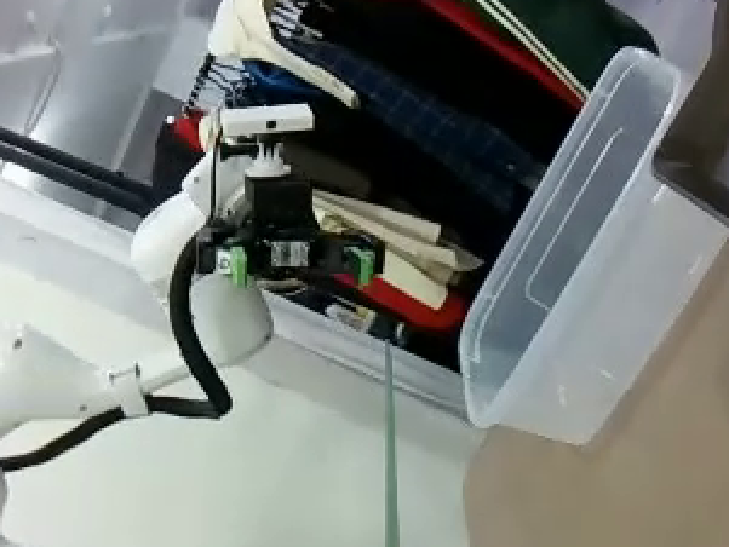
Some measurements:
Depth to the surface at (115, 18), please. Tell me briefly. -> The surface at (115, 18) is at a depth of 491.0 centimetres.
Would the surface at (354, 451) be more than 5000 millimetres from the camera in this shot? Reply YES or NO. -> NO
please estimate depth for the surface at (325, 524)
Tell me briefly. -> Seen from the camera, the surface at (325, 524) lies at a depth of 202.5 centimetres.
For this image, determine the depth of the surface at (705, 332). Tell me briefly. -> The surface at (705, 332) appears at a camera distance of 61.8 centimetres.
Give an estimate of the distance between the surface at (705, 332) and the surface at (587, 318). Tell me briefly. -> The distance from the surface at (705, 332) to the surface at (587, 318) is 9.1 centimetres.
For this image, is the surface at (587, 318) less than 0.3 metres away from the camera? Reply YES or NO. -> NO
